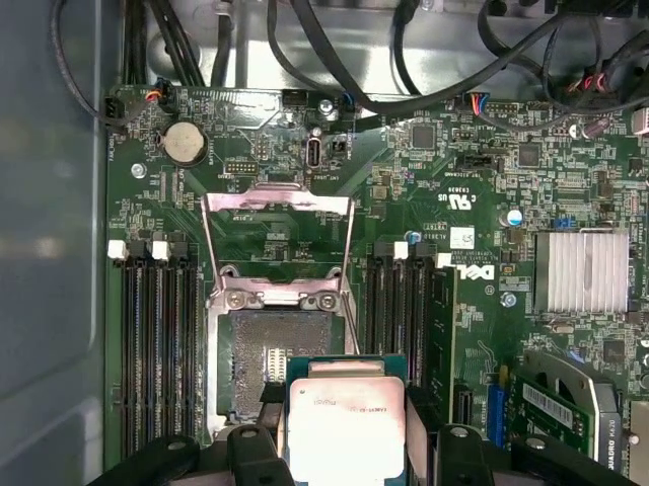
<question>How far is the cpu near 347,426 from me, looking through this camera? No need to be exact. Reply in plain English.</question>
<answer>The range from the camera to the cpu near 347,426 is 6 in.</answer>
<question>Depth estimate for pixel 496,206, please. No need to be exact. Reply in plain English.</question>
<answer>The estimated depth of pixel 496,206 from the camera is 9 in.</answer>
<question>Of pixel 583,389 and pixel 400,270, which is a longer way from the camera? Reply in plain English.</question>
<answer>Between pixel 583,389 and pixel 400,270, the object deeper in the scene is pixel 400,270.</answer>
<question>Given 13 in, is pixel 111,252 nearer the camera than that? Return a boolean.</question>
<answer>True</answer>
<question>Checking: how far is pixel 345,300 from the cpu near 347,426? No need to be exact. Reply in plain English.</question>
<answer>As the crow flies, pixel 345,300 to the cpu near 347,426 is 3 in.</answer>
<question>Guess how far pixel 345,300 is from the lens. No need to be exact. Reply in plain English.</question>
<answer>The range from the camera to pixel 345,300 is 8 in.</answer>
